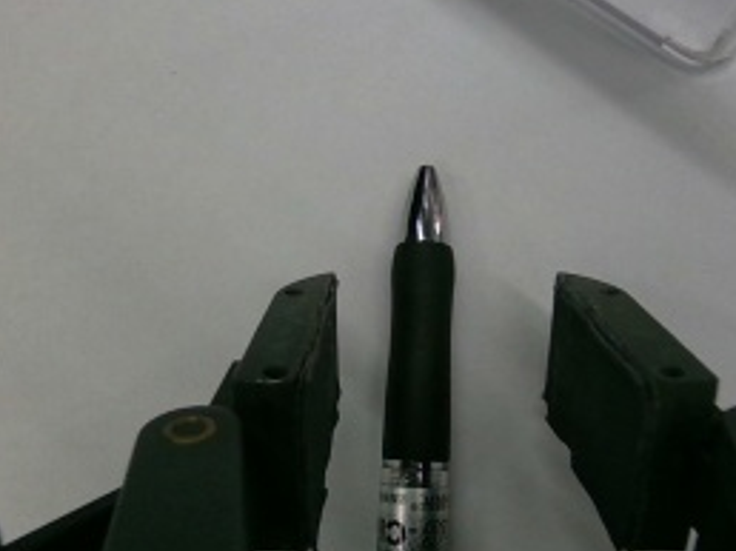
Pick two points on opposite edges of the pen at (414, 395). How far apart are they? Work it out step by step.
Physical size: about 1.1 cm
Edge pixels: (385, 395), (448, 395)
Size in pixels = 448 - 385 = 63 px
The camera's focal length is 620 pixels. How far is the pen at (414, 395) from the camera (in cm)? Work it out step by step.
Distance from the camera = focal length * physical size / size in pixels = 620 * 1.1 / 63 = 10.8 cm
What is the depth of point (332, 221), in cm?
12.4
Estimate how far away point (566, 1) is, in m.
0.13
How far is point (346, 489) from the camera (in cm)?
11.3
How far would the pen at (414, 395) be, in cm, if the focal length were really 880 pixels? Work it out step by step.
Distance from the camera = focal length * physical size / size in pixels = 880 * 1.1 / 63 = 15.4 cm
